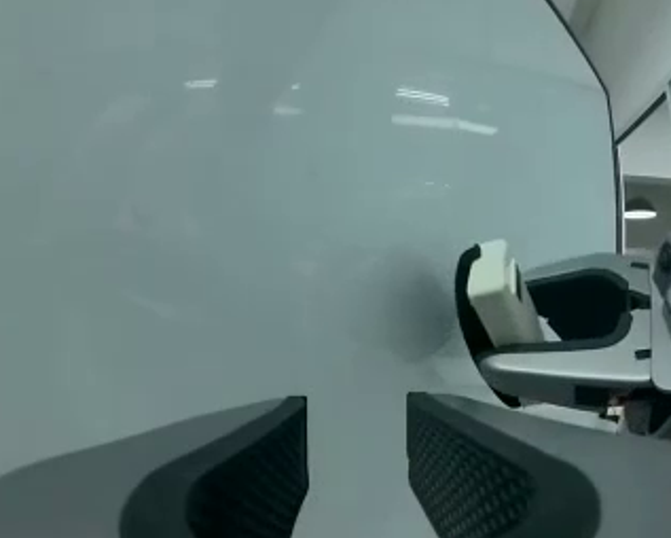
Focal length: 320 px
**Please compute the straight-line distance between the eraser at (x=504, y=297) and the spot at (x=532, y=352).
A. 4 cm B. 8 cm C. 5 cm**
A.

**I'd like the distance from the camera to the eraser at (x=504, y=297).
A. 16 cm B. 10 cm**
A.

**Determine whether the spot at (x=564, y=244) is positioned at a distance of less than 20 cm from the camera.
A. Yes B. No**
B.

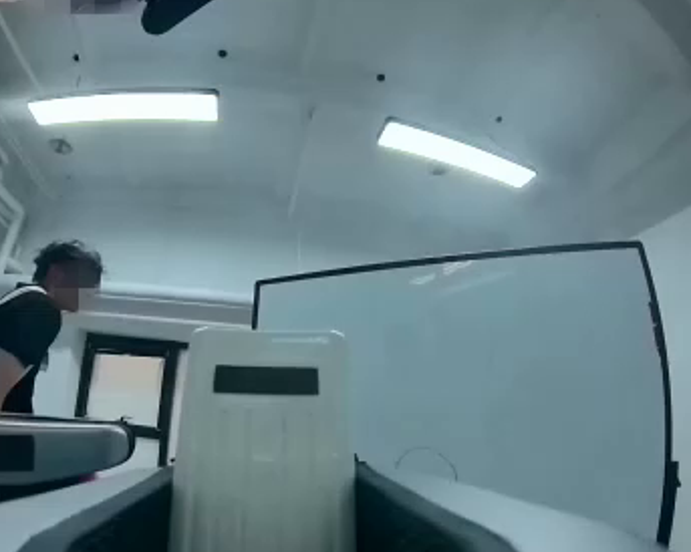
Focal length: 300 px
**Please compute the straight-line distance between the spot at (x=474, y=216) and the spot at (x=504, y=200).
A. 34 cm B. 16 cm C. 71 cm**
A.

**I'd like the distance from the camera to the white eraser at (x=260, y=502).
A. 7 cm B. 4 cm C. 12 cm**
A.

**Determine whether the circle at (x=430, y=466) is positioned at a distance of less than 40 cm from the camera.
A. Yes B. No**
B.

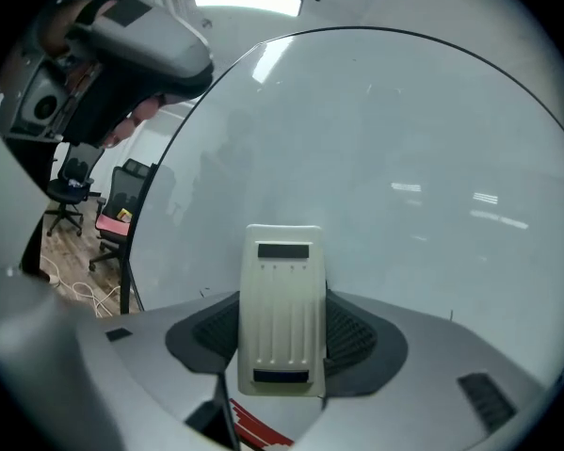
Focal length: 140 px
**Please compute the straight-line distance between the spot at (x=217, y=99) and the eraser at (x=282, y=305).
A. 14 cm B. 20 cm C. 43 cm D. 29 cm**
C.

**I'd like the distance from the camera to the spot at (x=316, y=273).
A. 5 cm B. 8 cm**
B.

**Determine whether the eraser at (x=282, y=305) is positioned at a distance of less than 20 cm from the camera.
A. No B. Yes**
B.

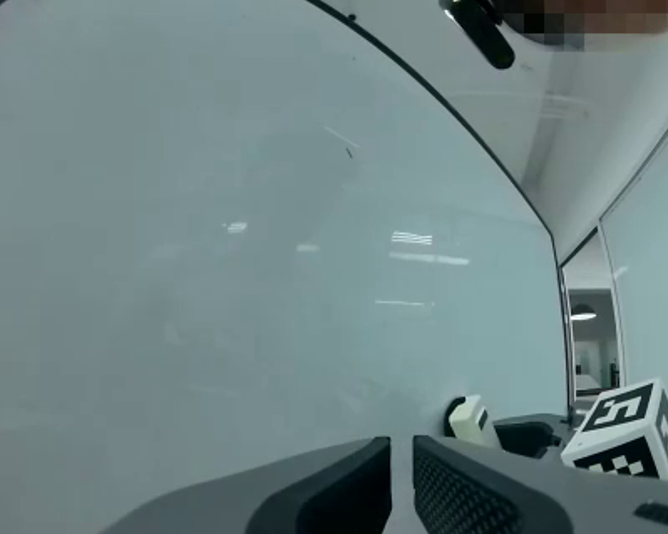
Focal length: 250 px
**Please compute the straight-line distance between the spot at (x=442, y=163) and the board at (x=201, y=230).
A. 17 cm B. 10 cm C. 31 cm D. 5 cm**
C.

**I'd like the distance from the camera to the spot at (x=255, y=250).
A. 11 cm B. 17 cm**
B.

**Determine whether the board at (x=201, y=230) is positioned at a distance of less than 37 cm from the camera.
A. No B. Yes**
B.

